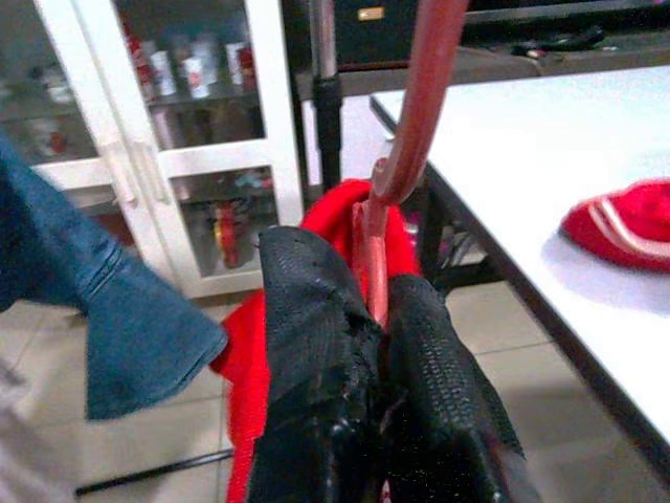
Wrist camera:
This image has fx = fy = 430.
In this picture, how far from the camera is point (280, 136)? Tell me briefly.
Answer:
Point (280, 136) sits about 96 cm away.
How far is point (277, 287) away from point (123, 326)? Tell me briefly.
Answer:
Straight line: 28 cm.
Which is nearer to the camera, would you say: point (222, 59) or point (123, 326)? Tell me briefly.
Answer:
Looks like point (123, 326).
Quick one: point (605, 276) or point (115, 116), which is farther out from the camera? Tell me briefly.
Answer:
That would be point (115, 116).
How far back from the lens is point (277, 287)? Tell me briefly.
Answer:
It's roughly 8 cm from the lens.
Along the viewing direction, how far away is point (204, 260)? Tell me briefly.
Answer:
The camera is 115 cm from point (204, 260).
